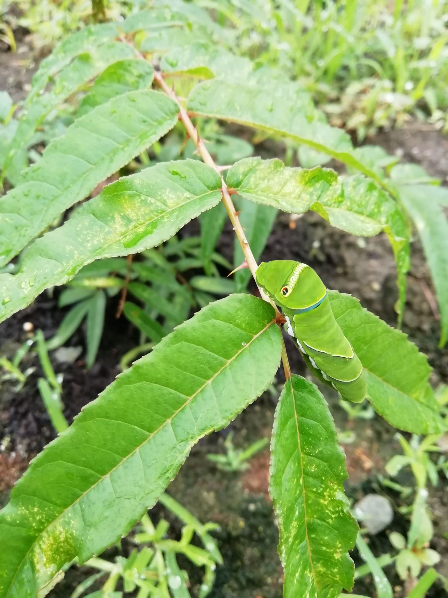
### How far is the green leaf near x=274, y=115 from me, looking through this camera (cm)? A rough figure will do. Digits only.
13

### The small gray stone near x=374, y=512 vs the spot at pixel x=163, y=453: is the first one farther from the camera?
yes

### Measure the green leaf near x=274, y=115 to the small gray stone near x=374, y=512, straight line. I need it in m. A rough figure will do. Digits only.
0.14

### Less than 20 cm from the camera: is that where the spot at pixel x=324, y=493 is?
yes

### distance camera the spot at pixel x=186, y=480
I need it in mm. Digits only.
191

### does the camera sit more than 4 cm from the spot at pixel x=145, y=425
yes

